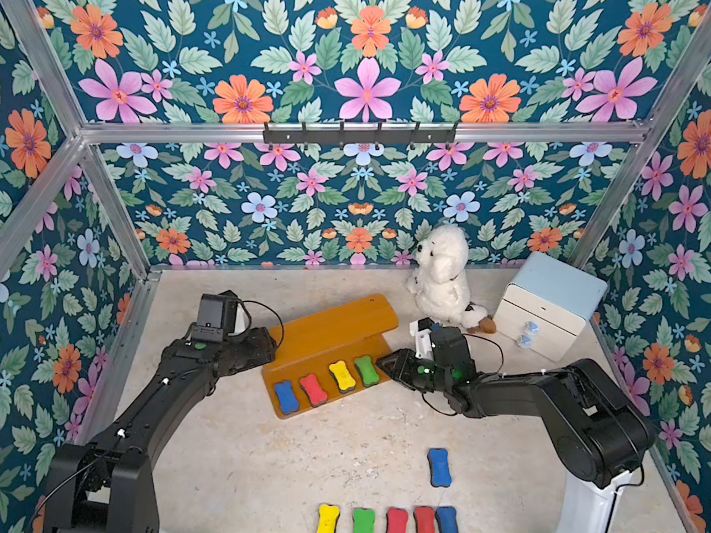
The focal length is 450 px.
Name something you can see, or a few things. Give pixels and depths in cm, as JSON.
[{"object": "large cream plush dog", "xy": [440, 279], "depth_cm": 99.0}]
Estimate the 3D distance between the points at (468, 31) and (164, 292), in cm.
91.4
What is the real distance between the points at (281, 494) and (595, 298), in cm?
76.0
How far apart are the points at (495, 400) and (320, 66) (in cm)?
68.5
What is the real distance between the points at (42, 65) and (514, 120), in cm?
92.5
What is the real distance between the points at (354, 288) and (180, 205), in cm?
48.3
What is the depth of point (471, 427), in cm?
94.4
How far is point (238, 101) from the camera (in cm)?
91.6
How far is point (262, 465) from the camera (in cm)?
89.6
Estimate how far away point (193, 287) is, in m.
1.196
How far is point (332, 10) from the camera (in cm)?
78.9
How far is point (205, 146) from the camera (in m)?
0.994
